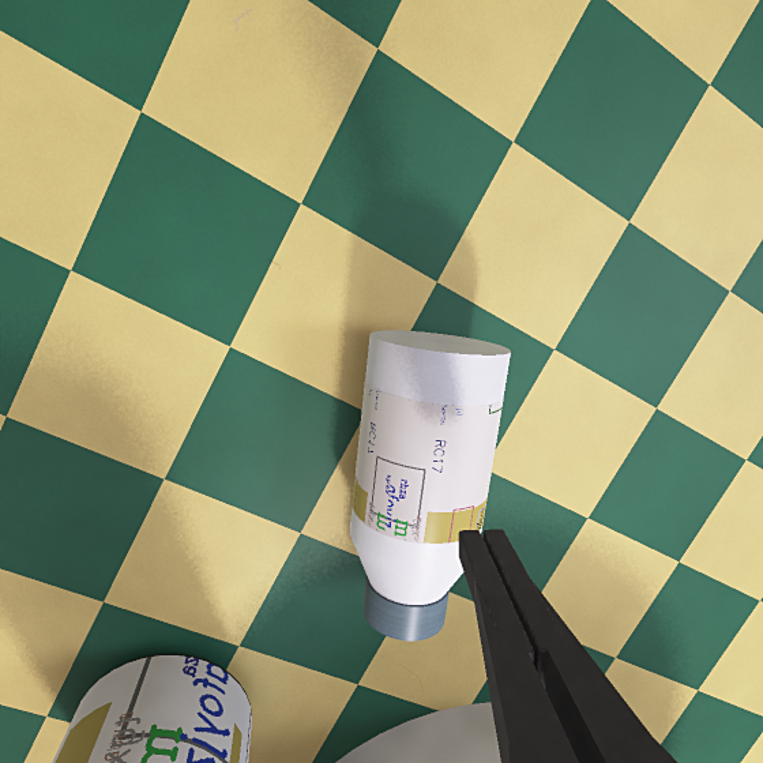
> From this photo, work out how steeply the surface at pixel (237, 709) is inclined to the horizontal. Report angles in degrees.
90 deg
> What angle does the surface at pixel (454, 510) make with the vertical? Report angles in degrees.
77 deg
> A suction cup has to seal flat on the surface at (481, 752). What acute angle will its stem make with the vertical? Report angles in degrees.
87 deg
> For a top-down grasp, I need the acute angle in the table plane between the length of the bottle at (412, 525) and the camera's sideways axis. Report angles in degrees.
84 deg
